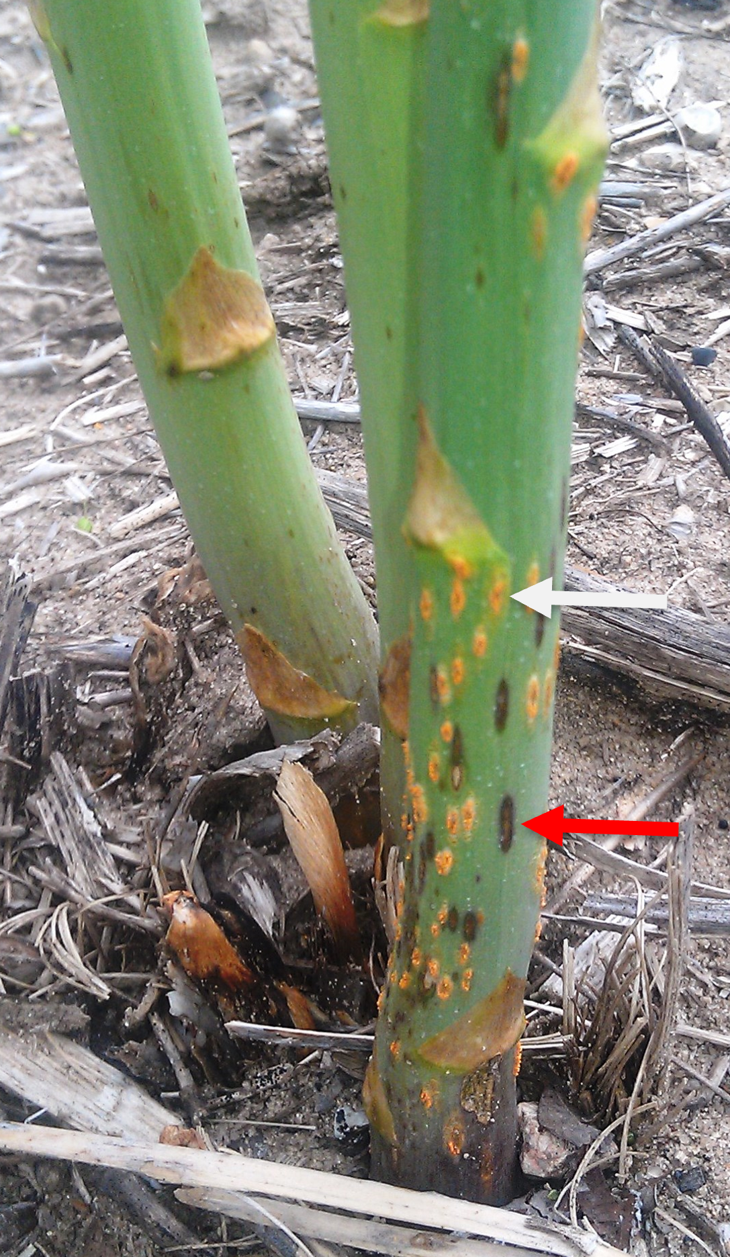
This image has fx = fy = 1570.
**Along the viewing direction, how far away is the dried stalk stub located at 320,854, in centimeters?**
15.4 centimeters

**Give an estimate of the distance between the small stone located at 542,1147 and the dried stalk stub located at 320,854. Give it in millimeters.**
35 millimeters

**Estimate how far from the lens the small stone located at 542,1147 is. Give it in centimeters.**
15.1 centimeters

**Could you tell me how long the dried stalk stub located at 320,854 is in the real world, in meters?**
0.020 meters

